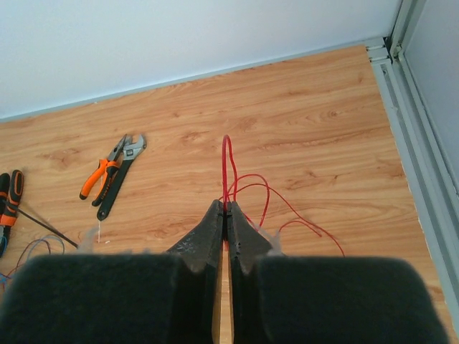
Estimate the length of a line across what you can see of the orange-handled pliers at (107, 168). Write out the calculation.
Physical span ≈ 4.1 cm
Endpoints: (99, 164), (116, 173)
Span in pixels = √((116 - 99)² + (173 - 164)²) = 19 px
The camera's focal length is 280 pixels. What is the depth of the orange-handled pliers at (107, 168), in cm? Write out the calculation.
Distance = focal length × physical span / span in pixels = 280 × 4.1 / 19 = 60.4 cm
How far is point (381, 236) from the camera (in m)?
0.403
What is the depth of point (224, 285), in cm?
8.1
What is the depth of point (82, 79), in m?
0.654
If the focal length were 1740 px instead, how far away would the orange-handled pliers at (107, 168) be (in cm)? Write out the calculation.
Distance = focal length × physical span / span in pixels = 1740 × 4.1 / 19 = 375.5 cm
